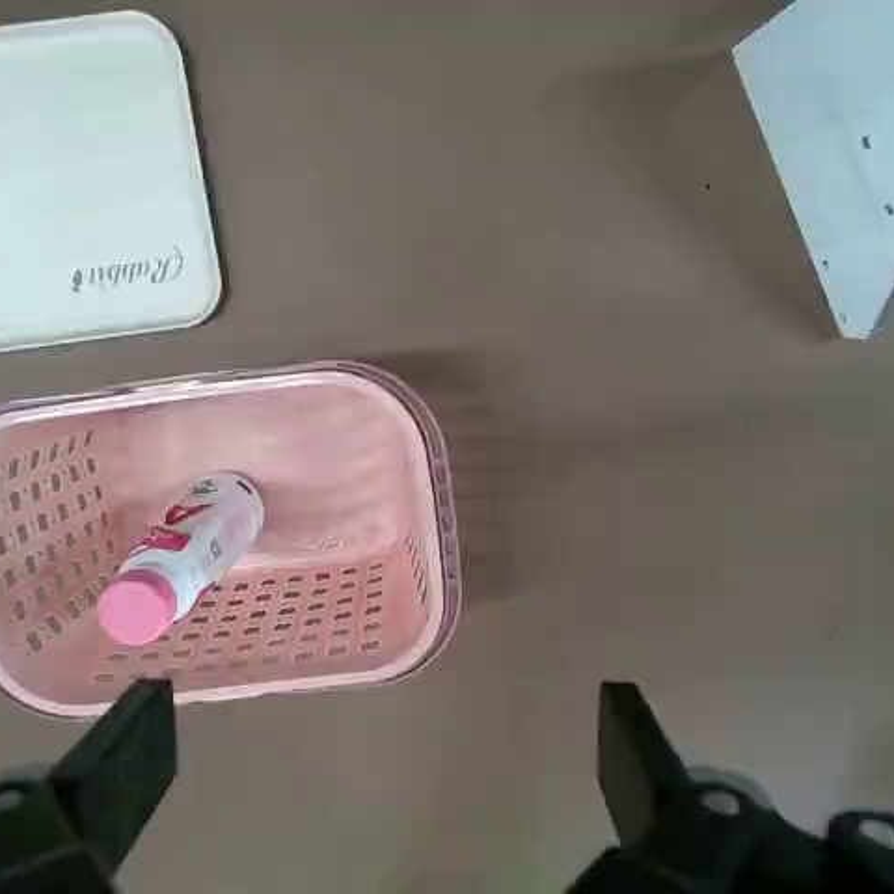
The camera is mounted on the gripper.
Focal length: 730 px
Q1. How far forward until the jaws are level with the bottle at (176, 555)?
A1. 0.26m

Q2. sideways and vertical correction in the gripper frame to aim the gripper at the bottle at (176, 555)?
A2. 0.15m to the left; 0.04m down

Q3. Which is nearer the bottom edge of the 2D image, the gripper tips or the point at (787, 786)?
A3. the point at (787, 786)

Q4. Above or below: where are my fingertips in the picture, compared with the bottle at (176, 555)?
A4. below

